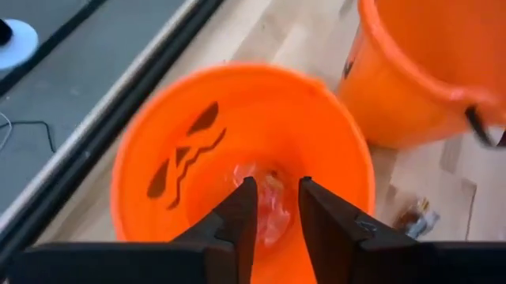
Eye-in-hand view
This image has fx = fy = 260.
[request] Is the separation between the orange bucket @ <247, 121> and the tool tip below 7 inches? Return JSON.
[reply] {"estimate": true}
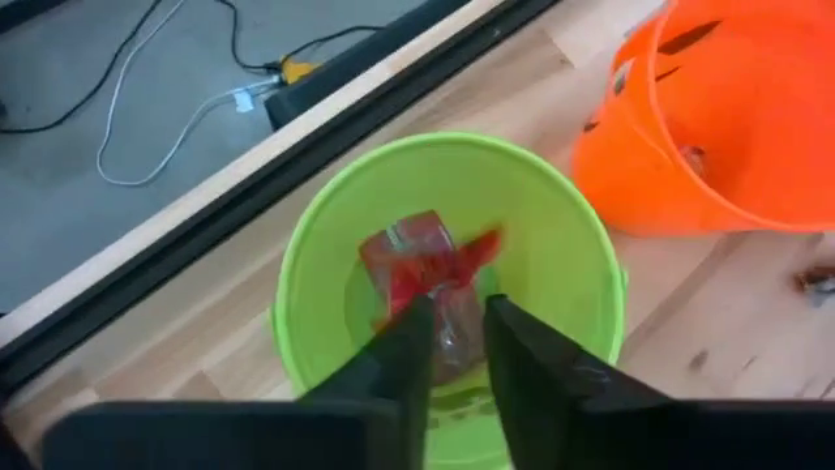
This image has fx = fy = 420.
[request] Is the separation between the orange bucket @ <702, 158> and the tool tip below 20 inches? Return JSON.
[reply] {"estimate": true}
